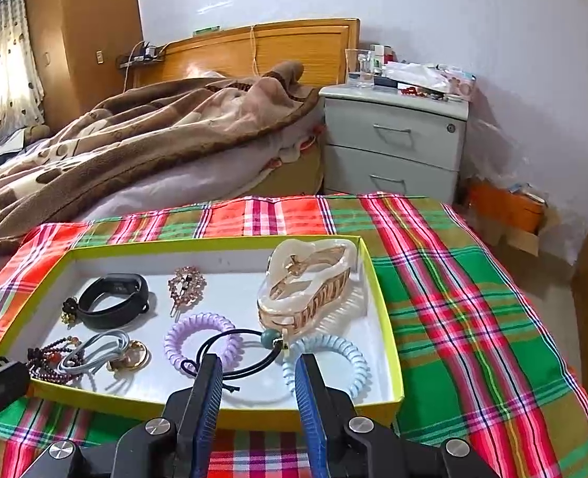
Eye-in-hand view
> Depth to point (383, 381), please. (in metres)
roughly 0.172 m
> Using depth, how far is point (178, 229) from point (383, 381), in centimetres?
roughly 26.1 cm
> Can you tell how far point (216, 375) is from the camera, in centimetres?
roughly 10.0 cm
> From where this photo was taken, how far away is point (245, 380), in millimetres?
roughly 184 mm
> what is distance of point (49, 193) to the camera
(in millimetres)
roughly 459 mm
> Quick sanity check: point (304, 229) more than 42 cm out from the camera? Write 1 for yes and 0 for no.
0
